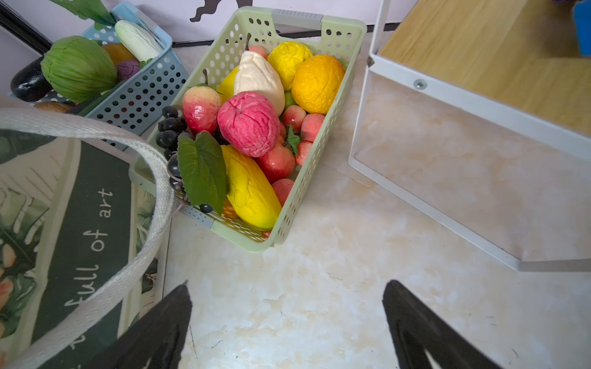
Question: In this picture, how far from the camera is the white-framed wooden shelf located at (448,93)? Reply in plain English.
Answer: That's 5.0 inches.

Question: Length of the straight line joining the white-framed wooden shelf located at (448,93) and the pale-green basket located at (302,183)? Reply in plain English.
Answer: roughly 5.7 inches

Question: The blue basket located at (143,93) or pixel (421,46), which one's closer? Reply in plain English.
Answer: The nearer one is pixel (421,46).

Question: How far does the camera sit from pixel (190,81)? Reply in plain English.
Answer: 11.7 inches.

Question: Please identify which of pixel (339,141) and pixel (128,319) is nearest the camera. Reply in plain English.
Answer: I'd say pixel (128,319).

